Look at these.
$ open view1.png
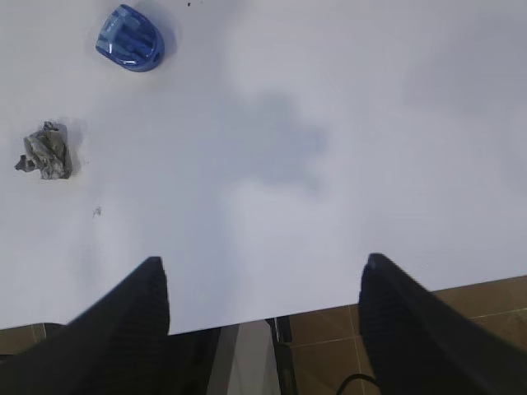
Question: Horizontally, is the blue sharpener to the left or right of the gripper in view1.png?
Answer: left

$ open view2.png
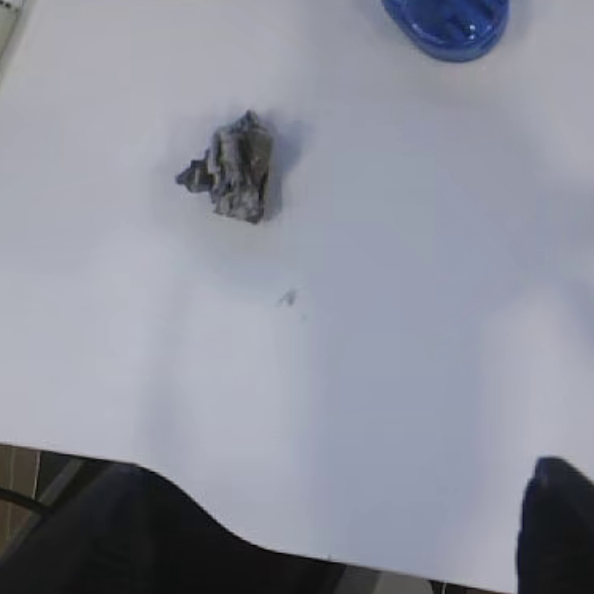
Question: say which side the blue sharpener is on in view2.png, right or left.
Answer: right

